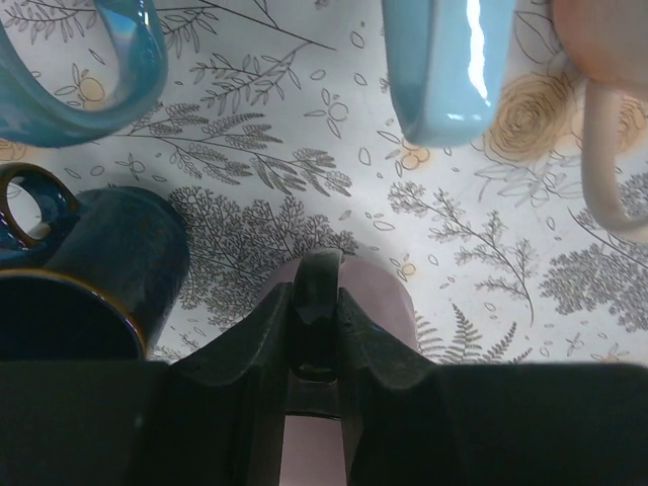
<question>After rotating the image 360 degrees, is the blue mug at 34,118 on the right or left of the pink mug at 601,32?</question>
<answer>left</answer>
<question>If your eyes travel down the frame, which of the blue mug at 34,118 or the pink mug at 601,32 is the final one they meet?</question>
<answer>the blue mug</answer>
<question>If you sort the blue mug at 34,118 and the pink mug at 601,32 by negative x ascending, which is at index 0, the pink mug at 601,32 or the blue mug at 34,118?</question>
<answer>the pink mug</answer>
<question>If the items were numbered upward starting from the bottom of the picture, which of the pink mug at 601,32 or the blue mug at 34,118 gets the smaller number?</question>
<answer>the blue mug</answer>
